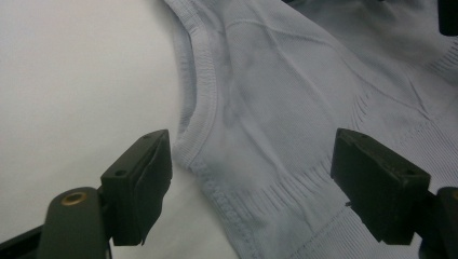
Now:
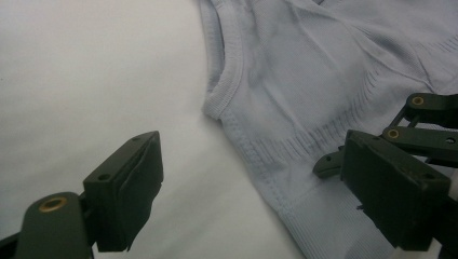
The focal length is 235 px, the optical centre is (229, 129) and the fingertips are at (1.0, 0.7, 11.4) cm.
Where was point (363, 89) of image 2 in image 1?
[354, 117]
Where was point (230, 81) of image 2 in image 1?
[201, 124]
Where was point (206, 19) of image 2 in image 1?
[179, 48]
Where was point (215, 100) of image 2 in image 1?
[184, 148]
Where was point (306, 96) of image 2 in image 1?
[289, 134]
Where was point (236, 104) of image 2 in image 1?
[208, 151]
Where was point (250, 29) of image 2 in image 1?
[224, 59]
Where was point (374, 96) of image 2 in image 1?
[365, 125]
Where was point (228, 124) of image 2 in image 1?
[200, 175]
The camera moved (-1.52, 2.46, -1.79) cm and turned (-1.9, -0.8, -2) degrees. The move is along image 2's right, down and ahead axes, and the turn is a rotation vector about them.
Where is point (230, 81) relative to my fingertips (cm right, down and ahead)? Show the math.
In image 1: (201, 124)
Lens distortion: small
Corrected for the turn = (201, 124) rotated by (1.9, 0.8, 2) degrees = (205, 115)
Parallax in y = 115 − 81 = 34 px
Pixels from centre = 115 − 129 = -14 px
Depth = (focal length × move down − pixels from centre × move ahead) / parallax = (235 × 2.46 − (-14) × (-1.79)) / 34 = (578.1 − 25.06) / 34 = 553.04 / 34 = 16.3 cm
Right of the camera = (x − centre x) × depth / focal length = (230 − 229) × 16.3 / 235 = 0.1 cm
Down from the camera = (y − centre y) × depth / focal length = (81 − 129) × 16.3 / 235 = -3.3 cm
Offset = (right, down, depth) − fingertips = (0.1, -3.3, 16.3) − (1.0, 0.7, 11.4) = (-0.9, -4.0, 4.9) cm
If I closed now, would that point be between the fingertips? no
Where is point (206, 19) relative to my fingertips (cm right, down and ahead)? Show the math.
In image 1: (179, 48)
Lens distortion: small
Corrected for the turn = (179, 48) rotated by (1.9, 0.8, 2) degrees = (185, 38)
Parallax in x = 185 − 206 = -21 px
Pixels from centre = 185 − 229 = -44 px
Depth = (focal length × move right − pixels from centre × move ahead) / parallax = (235 × (-1.52) − (-44) × (-1.79)) / (-21) = (-357.2 − 78.76) / (-21) = -435.96 / (-21) = 20.8 cm
Right of the camera ≈ -2.0 cm
Down from the camera ≈ -9.9 cm
Offset = (right, down, depth) − fingertips = (-2.0, -9.9, 20.8) − (1.0, 0.7, 11.4) = (-3.0, -10.6, 9.4) cm
If I closed now, would that point be between the fingertips? no
